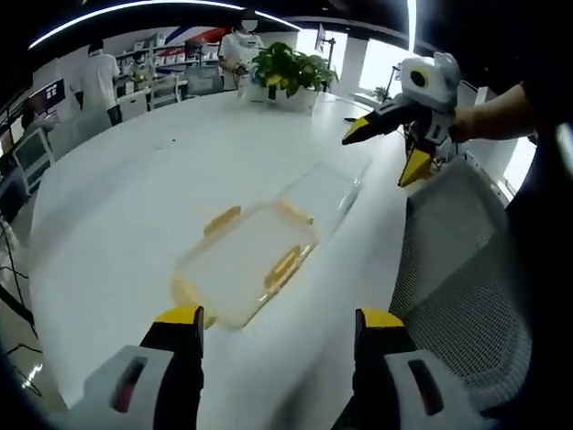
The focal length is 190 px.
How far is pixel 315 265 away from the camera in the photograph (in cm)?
23.4

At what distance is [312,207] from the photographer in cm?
31.2

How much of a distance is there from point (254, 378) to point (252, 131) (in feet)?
1.869

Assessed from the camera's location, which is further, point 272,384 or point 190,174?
point 190,174

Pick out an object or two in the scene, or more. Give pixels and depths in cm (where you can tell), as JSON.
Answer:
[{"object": "mesh chair", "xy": [458, 268]}, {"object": "white counter", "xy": [119, 195], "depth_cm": 27.3}]

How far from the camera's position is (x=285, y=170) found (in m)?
0.385

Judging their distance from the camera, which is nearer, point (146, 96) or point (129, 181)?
point (129, 181)

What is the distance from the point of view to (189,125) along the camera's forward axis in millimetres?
552

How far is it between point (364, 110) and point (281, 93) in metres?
0.797

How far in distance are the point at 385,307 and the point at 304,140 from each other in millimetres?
465

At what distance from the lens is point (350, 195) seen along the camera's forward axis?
354mm

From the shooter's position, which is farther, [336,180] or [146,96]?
[146,96]

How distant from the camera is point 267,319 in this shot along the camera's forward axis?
177 millimetres

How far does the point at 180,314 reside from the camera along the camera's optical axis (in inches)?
3.33

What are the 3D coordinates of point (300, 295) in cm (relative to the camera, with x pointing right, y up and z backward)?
(1.5, -8.9, -20.2)

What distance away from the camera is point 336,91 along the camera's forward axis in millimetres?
4381

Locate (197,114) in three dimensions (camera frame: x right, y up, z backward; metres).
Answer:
(-0.362, 0.417, -0.662)

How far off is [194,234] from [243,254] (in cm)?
7.5
